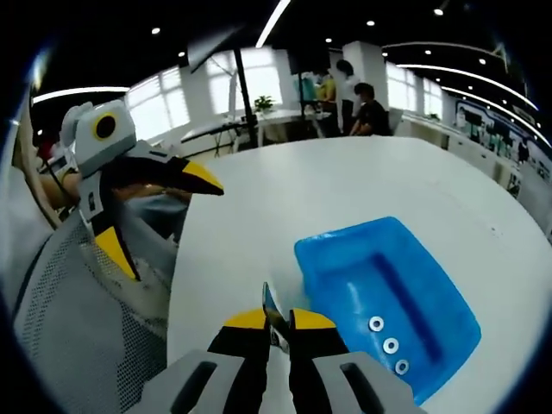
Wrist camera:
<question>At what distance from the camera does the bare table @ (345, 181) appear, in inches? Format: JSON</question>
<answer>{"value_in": 14.4}</answer>
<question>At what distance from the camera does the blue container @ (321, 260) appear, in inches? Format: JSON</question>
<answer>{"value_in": 7.1}</answer>
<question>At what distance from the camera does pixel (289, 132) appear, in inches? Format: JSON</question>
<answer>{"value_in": 95.1}</answer>
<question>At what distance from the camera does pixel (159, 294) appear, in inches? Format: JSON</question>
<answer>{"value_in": 7.8}</answer>
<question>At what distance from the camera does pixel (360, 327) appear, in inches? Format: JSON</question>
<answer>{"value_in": 5.4}</answer>
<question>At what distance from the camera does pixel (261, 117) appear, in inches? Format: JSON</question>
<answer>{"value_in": 74.7}</answer>
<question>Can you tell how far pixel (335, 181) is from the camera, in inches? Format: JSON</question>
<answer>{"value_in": 14.6}</answer>
